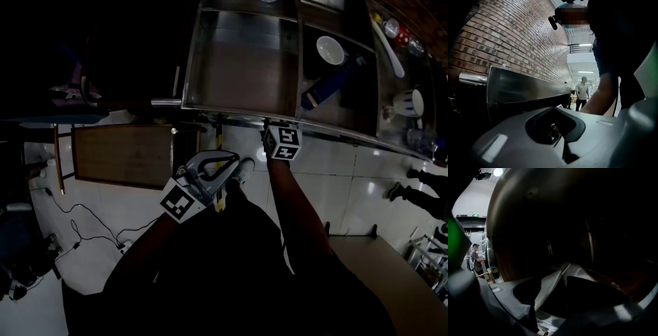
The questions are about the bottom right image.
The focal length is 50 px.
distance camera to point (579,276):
14.9 centimeters
